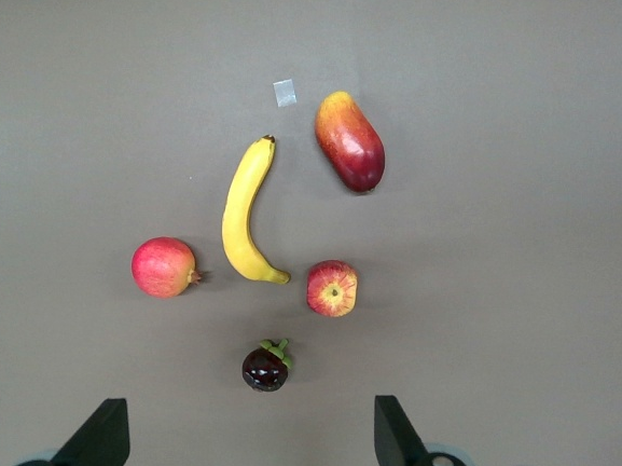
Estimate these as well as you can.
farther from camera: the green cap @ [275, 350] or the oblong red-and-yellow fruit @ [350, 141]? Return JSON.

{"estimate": "green cap"}

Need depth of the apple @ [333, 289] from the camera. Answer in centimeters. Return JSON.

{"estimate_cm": 50.0}

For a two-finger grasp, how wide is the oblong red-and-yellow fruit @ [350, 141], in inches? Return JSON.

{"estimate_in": 2.4}

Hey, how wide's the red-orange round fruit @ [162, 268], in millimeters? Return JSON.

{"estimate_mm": 81}

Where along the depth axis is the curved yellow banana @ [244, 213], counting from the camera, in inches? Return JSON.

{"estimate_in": 20.4}

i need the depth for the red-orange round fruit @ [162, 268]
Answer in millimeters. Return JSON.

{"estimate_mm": 506}

